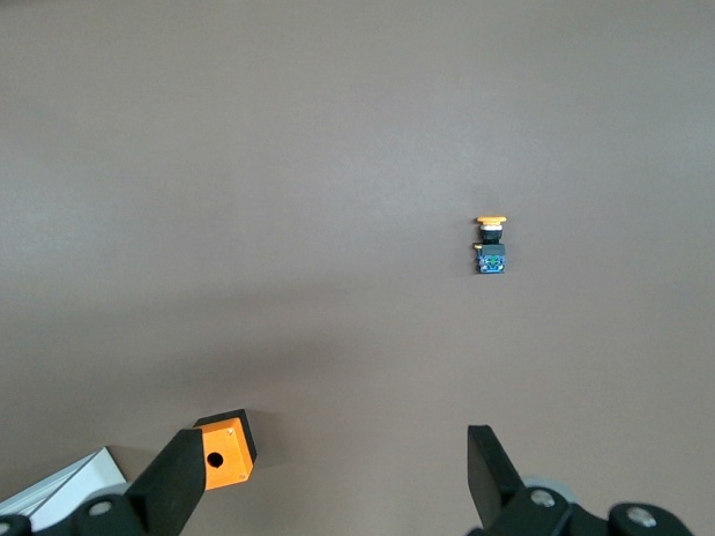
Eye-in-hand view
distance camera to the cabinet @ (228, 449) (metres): 0.59
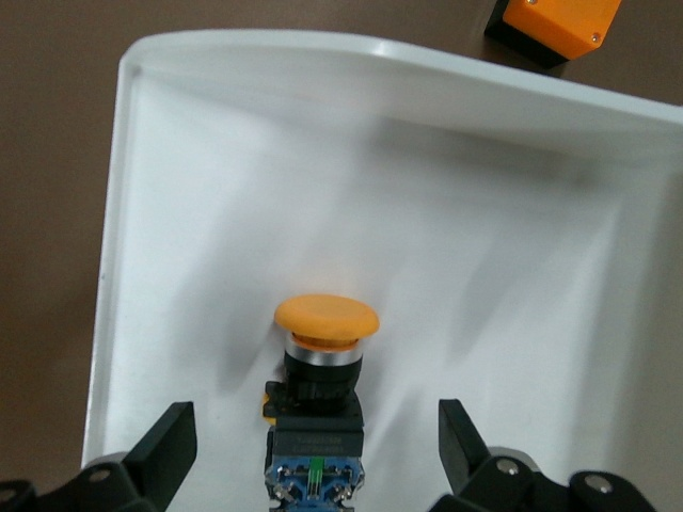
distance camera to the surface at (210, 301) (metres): 0.16
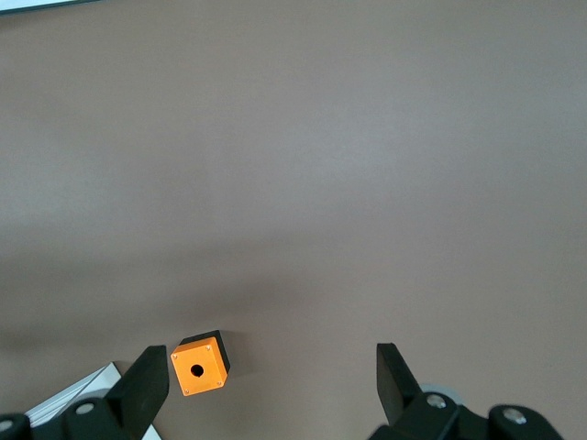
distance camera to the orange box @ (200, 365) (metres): 0.59
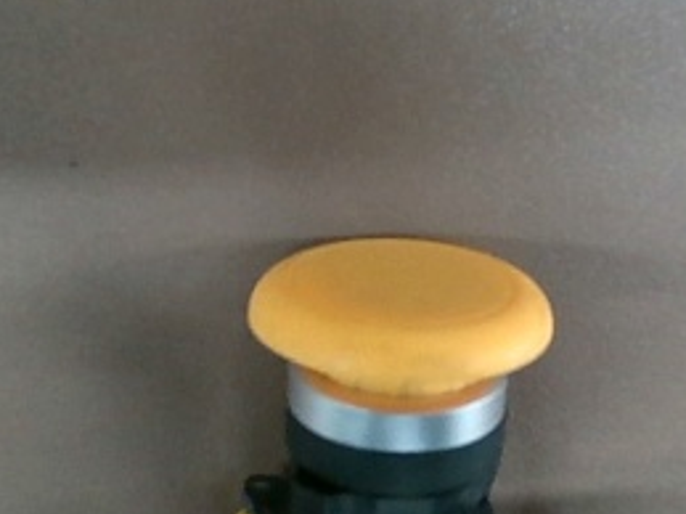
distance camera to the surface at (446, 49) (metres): 0.14
